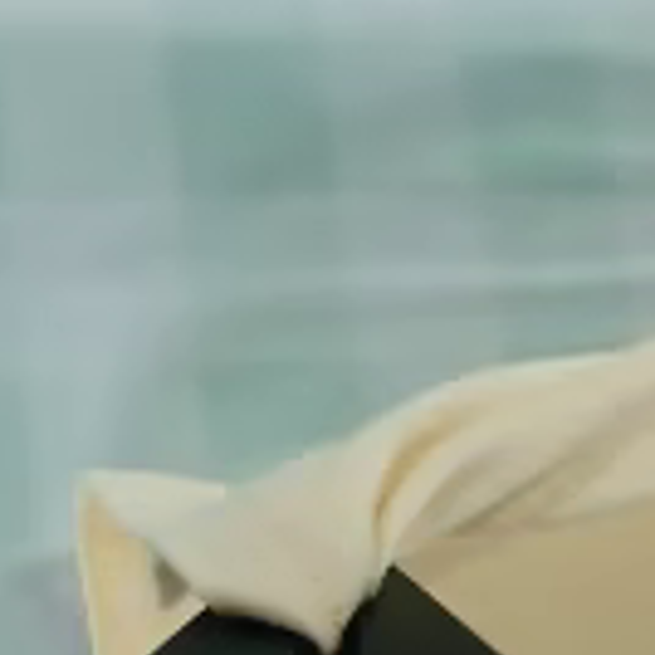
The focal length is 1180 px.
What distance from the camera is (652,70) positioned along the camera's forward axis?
0.331 meters

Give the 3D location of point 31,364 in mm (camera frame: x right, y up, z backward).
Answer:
(-66, -8, -262)

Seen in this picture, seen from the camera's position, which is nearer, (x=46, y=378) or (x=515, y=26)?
(x=46, y=378)

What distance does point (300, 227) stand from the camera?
0.946ft

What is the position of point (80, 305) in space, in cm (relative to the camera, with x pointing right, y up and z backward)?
(-5.6, 0.5, -26.8)

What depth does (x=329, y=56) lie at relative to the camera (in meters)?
0.303

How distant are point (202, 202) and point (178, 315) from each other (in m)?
0.029

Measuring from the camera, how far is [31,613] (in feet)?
0.813

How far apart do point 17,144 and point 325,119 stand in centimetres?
7.5

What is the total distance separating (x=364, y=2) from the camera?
1.013ft

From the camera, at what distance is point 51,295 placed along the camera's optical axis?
10.51 inches

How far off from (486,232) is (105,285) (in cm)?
9.8

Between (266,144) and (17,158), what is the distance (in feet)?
0.195

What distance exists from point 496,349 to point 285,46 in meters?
0.093

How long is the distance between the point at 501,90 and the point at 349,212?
57 millimetres

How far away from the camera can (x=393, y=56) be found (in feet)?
1.009

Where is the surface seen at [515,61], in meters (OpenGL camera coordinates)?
(0.050, 0.071, -0.318)

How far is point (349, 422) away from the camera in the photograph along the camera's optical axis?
0.279 metres

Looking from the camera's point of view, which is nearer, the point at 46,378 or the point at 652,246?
the point at 46,378

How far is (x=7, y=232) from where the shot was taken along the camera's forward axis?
26.8 centimetres
